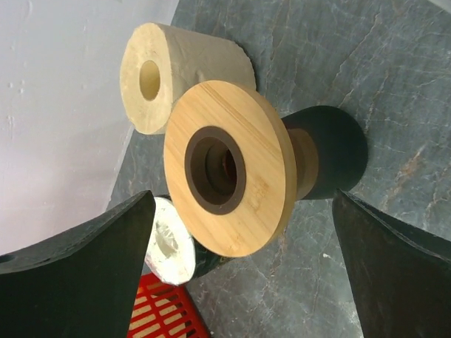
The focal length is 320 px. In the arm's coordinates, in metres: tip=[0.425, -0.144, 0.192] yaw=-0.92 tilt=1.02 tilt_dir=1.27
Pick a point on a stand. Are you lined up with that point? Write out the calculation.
Stand: pixel (238, 168)
Spot straight below the gripper: (291, 186)
Gap right in the picture ≈ -0.038 m
Gap up in the picture ≈ 0.008 m
Picture right, in the arm's axes = (cos(yaw), sin(yaw)) = (cos(-0.92), sin(-0.92)) = (0.606, -0.796)
Picture up, in the arm's axes = (-sin(yaw), cos(yaw)) = (0.796, 0.606)
Move = gap right × picture right + gap up × picture up = -0.038 × (0.606, -0.796) + 0.008 × (0.796, 0.606) = (-0.017, 0.035) m
Target = tip + move = (0.425, -0.144) + (-0.017, 0.035) = (0.408, -0.109) m
Distance to move = √((-0.017)² + 0.035²) = 0.039 m
Lined up (within 0.02 m)? 0.039 ≥ 0.02, so no
